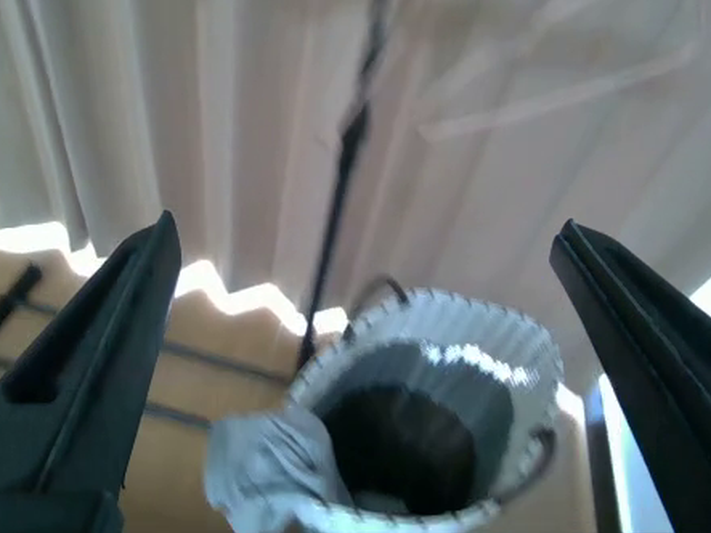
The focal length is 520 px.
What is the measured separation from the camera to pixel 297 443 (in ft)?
2.241

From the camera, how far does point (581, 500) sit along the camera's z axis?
1.182 m

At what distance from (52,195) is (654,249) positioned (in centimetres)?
131.8

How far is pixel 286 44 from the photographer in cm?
85.0

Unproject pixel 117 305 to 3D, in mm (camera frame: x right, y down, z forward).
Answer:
(-75, 13, 162)

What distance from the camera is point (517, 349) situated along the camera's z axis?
0.948 metres

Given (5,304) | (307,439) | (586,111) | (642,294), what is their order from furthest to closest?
1. (5,304)
2. (586,111)
3. (307,439)
4. (642,294)

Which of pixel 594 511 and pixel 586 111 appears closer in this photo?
pixel 586 111

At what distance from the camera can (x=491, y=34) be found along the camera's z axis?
2.693 ft

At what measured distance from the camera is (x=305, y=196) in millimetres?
1102

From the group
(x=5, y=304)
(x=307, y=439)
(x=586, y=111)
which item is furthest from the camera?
(x=5, y=304)

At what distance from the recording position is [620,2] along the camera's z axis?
0.770 metres

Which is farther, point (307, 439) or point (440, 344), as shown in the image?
point (440, 344)

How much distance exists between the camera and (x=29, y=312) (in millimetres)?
1175

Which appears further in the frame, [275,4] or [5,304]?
[5,304]

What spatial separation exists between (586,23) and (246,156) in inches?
25.06

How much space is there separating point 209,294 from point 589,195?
89.1cm

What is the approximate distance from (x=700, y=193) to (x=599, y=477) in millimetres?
650

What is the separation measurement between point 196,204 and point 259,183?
0.163 meters

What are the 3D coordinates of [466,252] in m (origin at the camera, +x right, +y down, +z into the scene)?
(0.246, -0.030, 1.179)

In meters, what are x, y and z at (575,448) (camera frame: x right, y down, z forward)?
(0.522, 0.434, 1.262)

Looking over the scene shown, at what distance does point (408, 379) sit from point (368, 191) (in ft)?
1.347

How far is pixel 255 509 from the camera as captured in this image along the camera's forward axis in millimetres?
655
